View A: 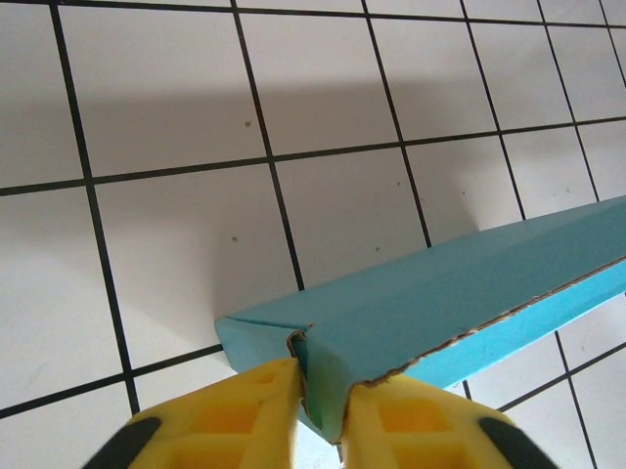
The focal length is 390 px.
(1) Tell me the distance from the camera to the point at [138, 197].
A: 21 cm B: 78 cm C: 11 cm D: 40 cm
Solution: A: 21 cm
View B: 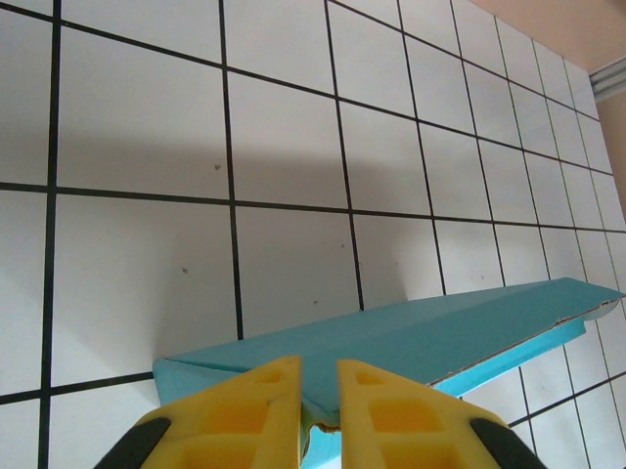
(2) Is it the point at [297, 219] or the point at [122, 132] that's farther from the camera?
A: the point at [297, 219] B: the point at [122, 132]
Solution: A: the point at [297, 219]
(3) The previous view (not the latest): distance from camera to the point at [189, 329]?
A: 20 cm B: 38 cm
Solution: A: 20 cm
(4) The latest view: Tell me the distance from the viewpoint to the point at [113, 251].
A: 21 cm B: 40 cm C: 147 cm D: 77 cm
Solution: A: 21 cm
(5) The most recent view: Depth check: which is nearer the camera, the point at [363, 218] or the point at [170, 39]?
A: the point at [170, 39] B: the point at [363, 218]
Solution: A: the point at [170, 39]
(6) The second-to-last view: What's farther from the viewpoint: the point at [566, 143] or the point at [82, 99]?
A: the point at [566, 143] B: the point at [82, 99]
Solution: A: the point at [566, 143]
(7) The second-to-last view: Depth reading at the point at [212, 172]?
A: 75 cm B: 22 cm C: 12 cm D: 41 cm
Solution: B: 22 cm
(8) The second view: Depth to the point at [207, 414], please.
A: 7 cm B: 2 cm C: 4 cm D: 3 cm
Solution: A: 7 cm
